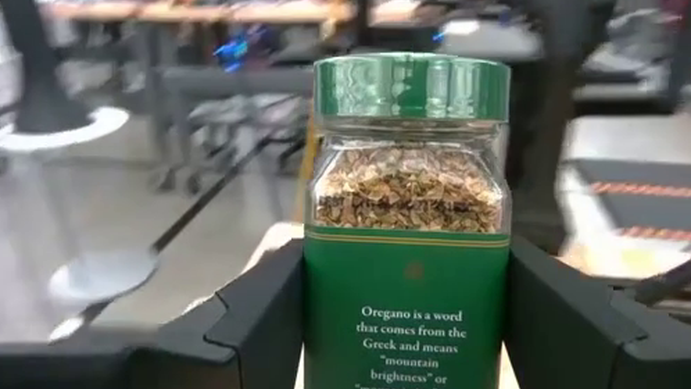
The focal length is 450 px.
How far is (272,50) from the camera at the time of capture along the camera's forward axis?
266.5cm

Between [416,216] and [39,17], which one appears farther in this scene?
[39,17]

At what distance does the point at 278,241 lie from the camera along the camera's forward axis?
0.774 metres

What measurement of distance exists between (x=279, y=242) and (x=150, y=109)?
201.6 centimetres

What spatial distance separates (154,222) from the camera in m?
2.318

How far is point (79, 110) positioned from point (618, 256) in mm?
1714

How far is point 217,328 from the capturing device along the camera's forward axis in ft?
0.209

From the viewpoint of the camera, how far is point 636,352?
56 millimetres

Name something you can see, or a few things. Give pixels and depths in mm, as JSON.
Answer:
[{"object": "green-lidded spice jar", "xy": [408, 202], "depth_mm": 86}]

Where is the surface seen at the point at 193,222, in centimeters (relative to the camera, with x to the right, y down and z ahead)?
(-77.1, 14.3, 232.1)

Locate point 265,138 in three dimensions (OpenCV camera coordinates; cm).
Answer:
(-57.6, -40.9, 327.6)

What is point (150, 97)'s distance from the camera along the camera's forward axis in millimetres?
2422

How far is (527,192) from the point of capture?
53.0 centimetres

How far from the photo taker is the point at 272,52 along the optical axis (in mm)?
2666

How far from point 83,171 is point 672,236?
10.988ft

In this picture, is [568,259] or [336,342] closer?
[336,342]

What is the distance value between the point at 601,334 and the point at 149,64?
2583 millimetres

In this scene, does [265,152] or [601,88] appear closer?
[601,88]
